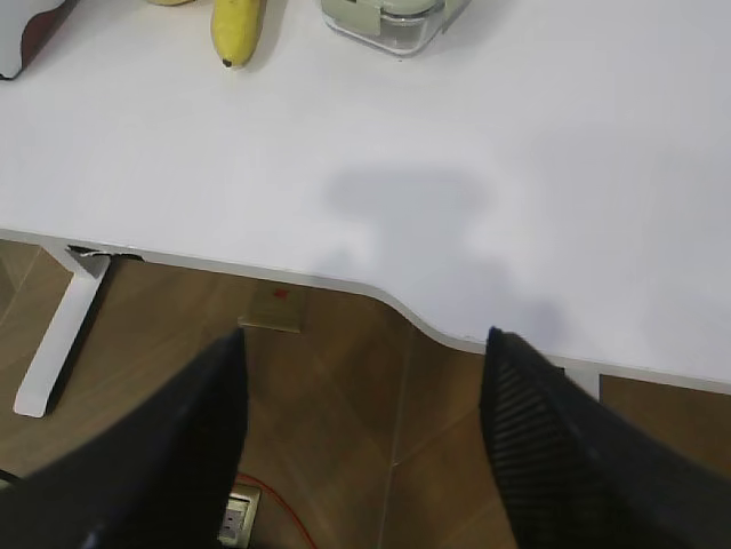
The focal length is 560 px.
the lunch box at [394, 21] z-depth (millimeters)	362
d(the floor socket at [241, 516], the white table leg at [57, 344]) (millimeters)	533
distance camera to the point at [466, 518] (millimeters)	1023
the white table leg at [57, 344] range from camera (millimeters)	1173
